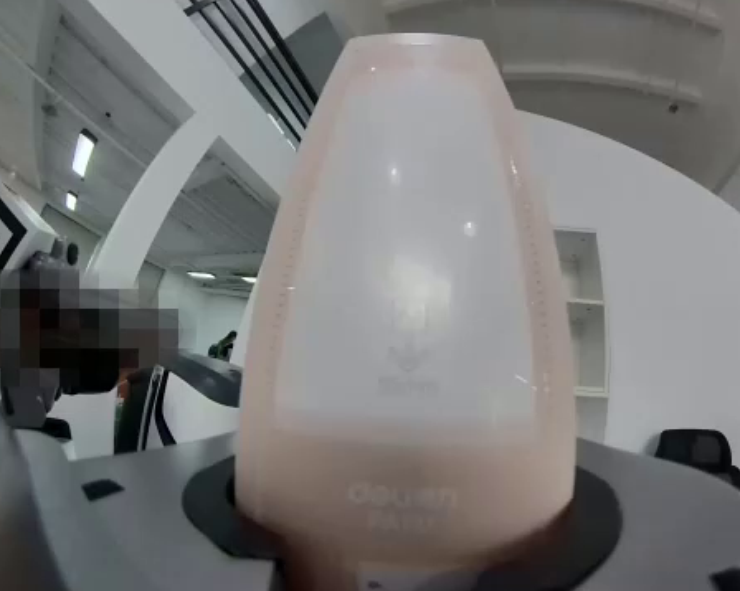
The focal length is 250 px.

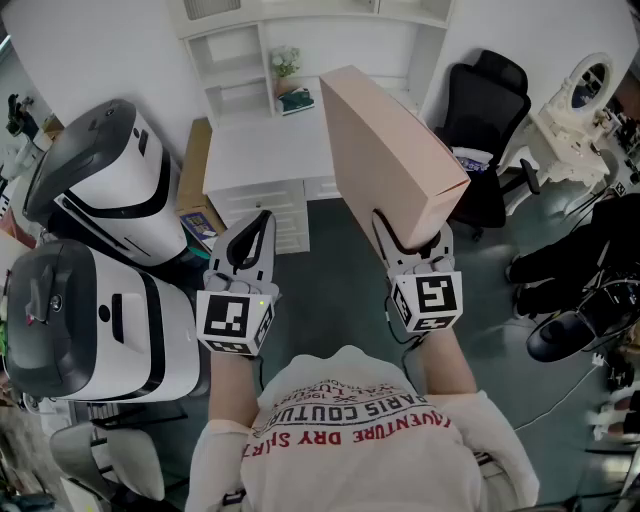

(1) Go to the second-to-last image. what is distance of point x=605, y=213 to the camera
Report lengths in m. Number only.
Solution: 0.9
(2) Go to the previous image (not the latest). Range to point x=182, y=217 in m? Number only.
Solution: 2.8
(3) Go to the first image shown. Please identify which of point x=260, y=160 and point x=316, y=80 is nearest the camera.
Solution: point x=260, y=160
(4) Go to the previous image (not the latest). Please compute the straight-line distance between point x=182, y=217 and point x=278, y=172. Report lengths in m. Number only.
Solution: 1.8
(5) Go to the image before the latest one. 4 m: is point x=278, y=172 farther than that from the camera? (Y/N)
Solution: N.
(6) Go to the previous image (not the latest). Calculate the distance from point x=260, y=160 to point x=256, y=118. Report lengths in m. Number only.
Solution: 0.3
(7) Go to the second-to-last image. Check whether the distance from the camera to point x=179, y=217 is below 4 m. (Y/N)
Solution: Y.
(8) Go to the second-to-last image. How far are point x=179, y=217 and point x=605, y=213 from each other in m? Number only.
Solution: 4.2
